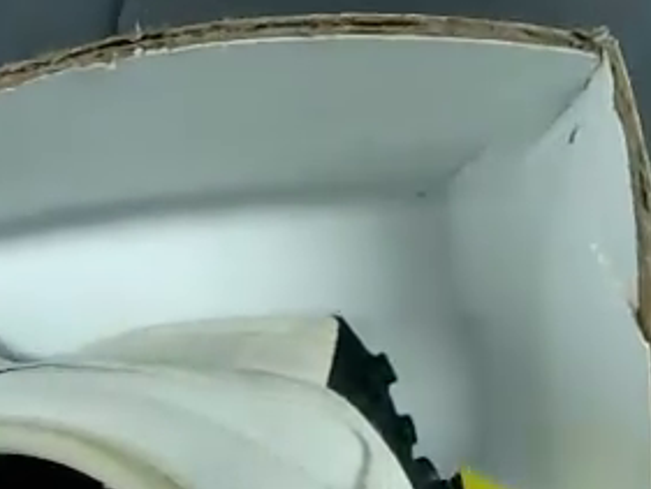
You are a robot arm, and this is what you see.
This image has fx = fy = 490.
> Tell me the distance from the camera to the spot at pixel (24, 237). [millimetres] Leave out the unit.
164
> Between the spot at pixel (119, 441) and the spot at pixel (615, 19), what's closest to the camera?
spot at pixel (119, 441)
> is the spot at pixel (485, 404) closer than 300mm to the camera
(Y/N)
Y.
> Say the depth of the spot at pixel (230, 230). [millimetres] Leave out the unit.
169
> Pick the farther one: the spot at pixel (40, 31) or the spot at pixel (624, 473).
spot at pixel (40, 31)
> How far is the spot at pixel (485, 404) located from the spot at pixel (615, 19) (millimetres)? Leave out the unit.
194
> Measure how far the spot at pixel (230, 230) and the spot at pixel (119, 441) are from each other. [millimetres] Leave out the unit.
107
